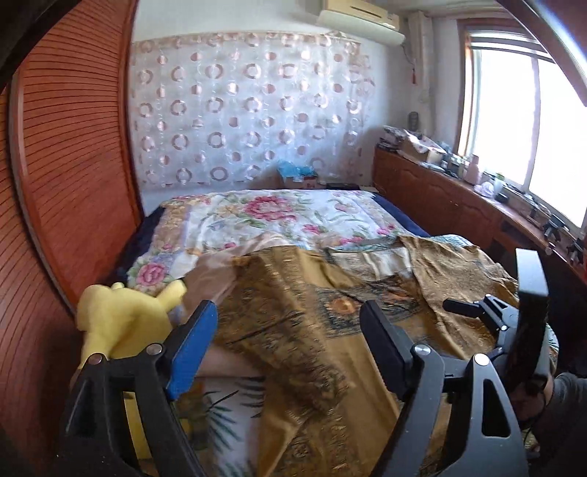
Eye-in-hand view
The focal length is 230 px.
Prompt: How far back from the lens is the spot at (x=126, y=346) in m? Leave out the unit.
Response: 0.3

Prompt: Would you say the spot at (x=470, y=175) is behind the spot at (x=311, y=184), depth-wise, from the camera's view? True or false?
Response: false

Prompt: Is the gap between the camera and the spot at (x=196, y=64) smaller than 0.9 m? True or false?
Response: false

Prompt: Which of the spot at (x=371, y=155) and the spot at (x=210, y=430) is the camera farther from?
Response: spot at (x=371, y=155)

